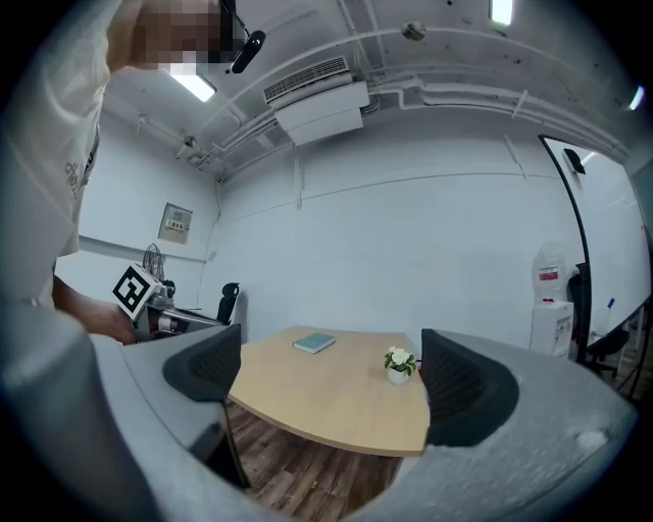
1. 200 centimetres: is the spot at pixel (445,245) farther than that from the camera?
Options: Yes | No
No
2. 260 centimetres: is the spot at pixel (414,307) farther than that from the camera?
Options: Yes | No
No
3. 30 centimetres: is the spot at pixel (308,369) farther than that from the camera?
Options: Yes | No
Yes
